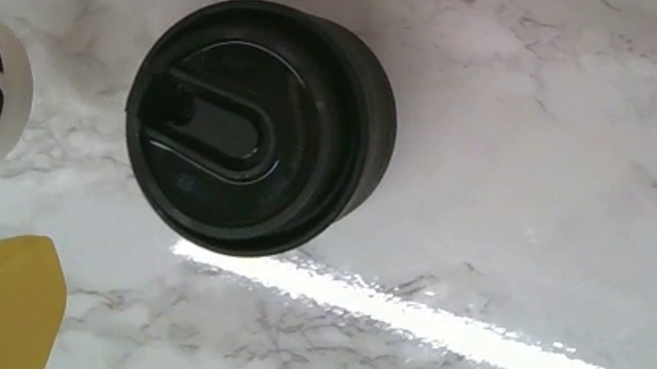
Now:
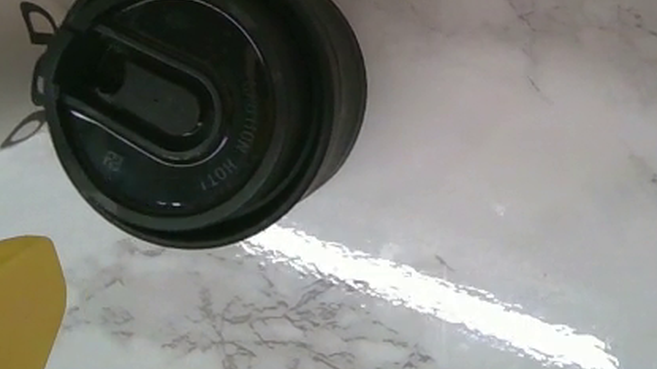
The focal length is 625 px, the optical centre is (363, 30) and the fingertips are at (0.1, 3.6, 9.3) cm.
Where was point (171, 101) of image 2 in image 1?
[233, 129]
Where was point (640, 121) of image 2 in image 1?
[638, 133]
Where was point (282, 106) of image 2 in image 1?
[325, 130]
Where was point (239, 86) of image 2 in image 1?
[289, 114]
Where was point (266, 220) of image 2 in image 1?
[316, 229]
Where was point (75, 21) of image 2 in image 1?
[151, 66]
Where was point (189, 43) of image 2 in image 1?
[246, 80]
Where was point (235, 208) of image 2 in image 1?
[288, 218]
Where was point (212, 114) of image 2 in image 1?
[267, 139]
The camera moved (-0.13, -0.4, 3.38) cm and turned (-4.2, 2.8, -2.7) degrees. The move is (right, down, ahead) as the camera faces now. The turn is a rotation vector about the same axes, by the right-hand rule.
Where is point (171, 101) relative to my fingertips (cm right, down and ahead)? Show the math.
Match in image 1: (233, 129)
Lens distortion: small
Corrected for the turn = (233, 129) rotated by (4.2, -2.8, 2.7) degrees = (199, 76)
Shift in x = 199 - 171 = 28 px
Pixels from centre = 199 - 363 = -164 px
Depth = (focal length * move right - pixels from centre * move ahead) / shift = (625 * (-0.13) - (-164) * 3.38) / 28 = (-81.25 - (-554.32)) / 28 = 473.07 / 28 = 16.9 cm
Right of the camera = (x - centre x) * depth / focal length = (171 - 363) * 16.9 / 625 = -5.2 cm
Down from the camera = (y - centre y) * depth / focal length = (101 - 30) * 16.9 / 625 = 1.9 cm
From the fingertips = (right, down, depth) - fingertips = (-5.2, 1.9, 16.9) - (0.1, 3.6, 9.3) = (-5.3, -1.7, 7.6) cm
Between the fingers? no
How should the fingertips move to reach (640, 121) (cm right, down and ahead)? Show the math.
Match in image 1: (638, 133)
Lens distortion: small
Corrected for the turn = (638, 133) rotated by (4.2, -2.8, 2.7) degrees = (596, 97)
Shift in x = 596 - 640 = -44 px
Pixels from centre = 596 - 363 = 233 px
Depth = (focal length * move right - pixels from centre * move ahead) / shift = (625 * (-0.13) - 233 * 3.38) / (-44) = (-81.25 - 787.54) / (-44) = -868.79 / (-44) = 19.7 cm
Right of the camera = (x - centre x) * depth / focal length = (640 - 363) * 19.7 / 625 = 8.7 cm
Down from the camera = (y - centre y) * depth / focal length = (121 - 30) * 19.7 / 625 = 2.9 cm
From the fingertips = (right, down, depth) - fingertips = (8.7, 2.9, 19.7) - (0.1, 3.6, 9.3) = (8.6, -0.7, 10.4) cm
Between the fingers? no
